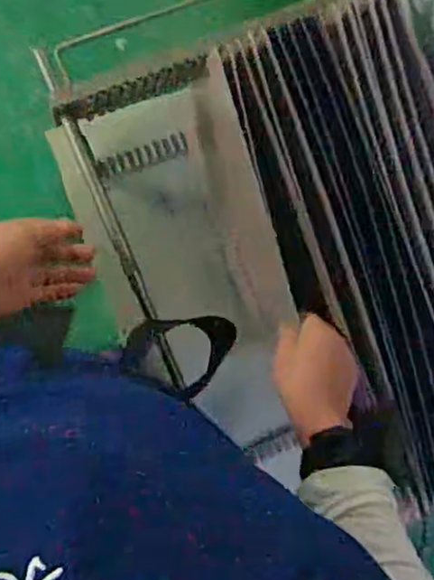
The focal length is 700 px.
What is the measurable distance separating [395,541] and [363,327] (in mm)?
246

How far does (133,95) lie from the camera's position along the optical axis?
72.4 cm

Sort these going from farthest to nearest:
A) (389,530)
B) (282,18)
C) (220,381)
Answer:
(220,381) > (282,18) > (389,530)

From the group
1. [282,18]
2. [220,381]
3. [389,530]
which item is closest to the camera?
[389,530]

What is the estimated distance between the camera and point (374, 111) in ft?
2.338

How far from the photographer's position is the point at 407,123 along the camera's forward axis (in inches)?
28.33

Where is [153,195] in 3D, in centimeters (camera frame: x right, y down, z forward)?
(-8.7, -12.9, 96.1)

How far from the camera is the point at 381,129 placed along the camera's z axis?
71.7cm

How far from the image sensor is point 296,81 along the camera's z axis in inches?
27.50

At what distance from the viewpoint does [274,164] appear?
2.304ft

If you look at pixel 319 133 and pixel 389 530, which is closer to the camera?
pixel 389 530

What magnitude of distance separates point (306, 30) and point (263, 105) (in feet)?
0.288

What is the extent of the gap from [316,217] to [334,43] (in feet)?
0.568

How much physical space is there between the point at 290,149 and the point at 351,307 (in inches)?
6.77

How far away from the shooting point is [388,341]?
0.726 meters

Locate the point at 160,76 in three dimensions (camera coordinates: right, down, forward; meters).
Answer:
(-0.058, -0.218, 0.718)

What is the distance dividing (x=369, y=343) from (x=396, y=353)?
0.103 ft

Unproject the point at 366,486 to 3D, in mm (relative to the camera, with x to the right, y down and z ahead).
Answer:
(123, 161, 575)

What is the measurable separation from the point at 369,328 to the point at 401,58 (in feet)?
0.904

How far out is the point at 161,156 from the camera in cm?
95.3

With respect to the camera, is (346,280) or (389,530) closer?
(389,530)

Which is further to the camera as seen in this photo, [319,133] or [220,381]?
[220,381]

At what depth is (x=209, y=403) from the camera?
941mm
